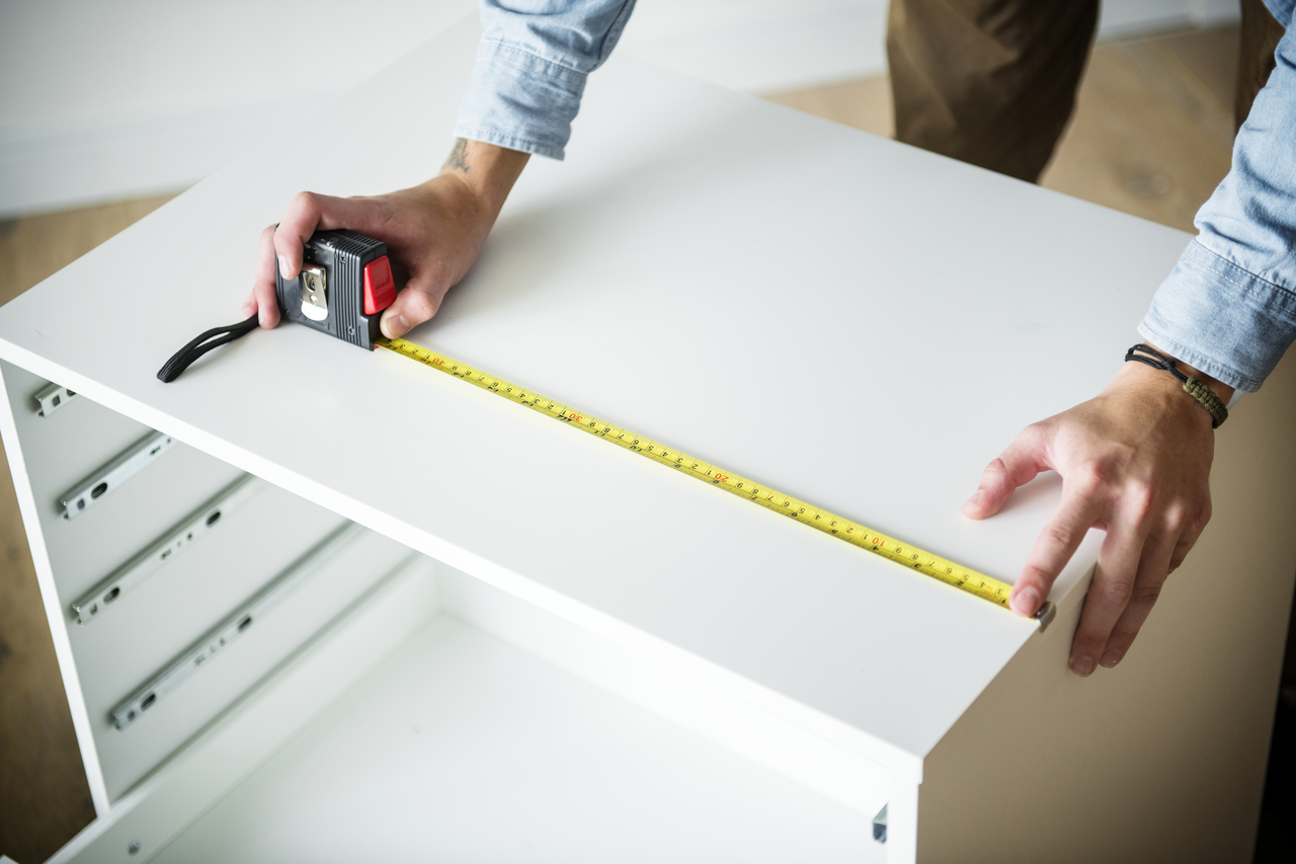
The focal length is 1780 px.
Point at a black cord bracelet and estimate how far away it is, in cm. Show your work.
Location: (1184, 379)
Endpoints: (1134, 345), (1227, 416)
Apparent size = √((1227 − 1134)² + (416 − 345)²) = 117 px
Actual size ≈ 6.5 cm
Distance from the camera = focal length × actual size ÷ apparent size = 1780 × 6.5 ÷ 117 = 98.9 cm
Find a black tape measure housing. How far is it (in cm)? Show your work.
Location: (334, 287)
Endpoints: (329, 335), (342, 230)
Apparent size = √((342 − 329)² + (335 − 230)²) = 106 px
Actual size ≈ 6.3 cm
Distance from the camera = focal length × actual size ÷ apparent size = 1780 × 6.3 ÷ 106 = 105.8 cm
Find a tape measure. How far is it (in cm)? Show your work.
Location: (359, 306)
Endpoints: (275, 287), (1053, 611)
Apparent size = √((1053 − 275)² + (611 − 287)²) = 843 px
Actual size ≈ 49.8 cm
Distance from the camera = focal length × actual size ÷ apparent size = 1780 × 49.8 ÷ 843 = 105.2 cm
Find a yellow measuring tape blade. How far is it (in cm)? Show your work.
Location: (723, 479)
Endpoints: (381, 338), (1045, 614)
Apparent size = √((1045 − 381)² + (614 − 338)²) = 719 px
Actual size ≈ 39.1 cm
Distance from the camera = focal length × actual size ÷ apparent size = 1780 × 39.1 ÷ 719 = 96.8 cm
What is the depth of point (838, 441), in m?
1.01
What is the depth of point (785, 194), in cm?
120.5
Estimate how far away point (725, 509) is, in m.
0.96
